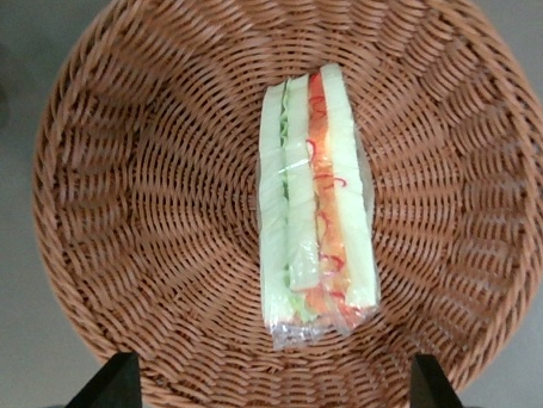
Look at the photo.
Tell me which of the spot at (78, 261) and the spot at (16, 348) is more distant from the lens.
The spot at (16, 348), I'd say.

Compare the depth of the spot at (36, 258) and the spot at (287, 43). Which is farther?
Looks like the spot at (36, 258).

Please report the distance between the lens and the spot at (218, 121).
30.1 cm from the camera.

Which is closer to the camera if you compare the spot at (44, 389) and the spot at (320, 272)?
The spot at (320, 272), it seems.

